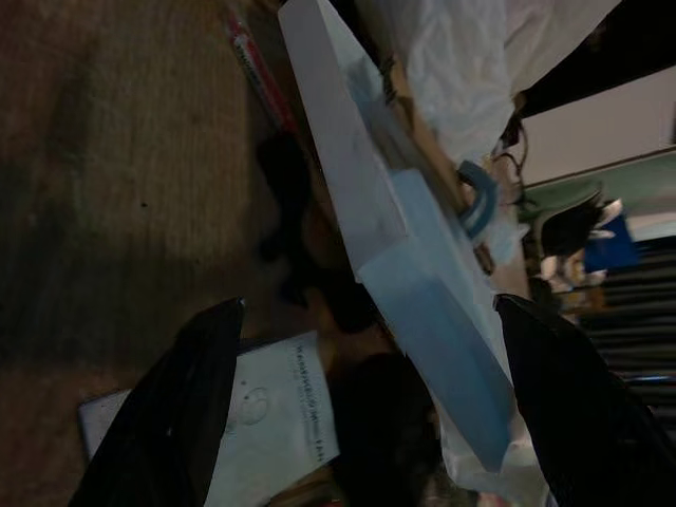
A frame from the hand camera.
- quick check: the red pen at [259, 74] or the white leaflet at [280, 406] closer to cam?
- the white leaflet
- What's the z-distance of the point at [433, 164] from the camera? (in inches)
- 8.2 inches
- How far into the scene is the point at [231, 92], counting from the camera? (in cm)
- 19.4 centimeters
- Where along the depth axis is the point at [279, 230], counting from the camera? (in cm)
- 18.9 centimeters
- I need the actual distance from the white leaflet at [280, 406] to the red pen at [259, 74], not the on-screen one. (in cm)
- 15.8 centimeters
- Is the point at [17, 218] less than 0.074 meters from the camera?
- no
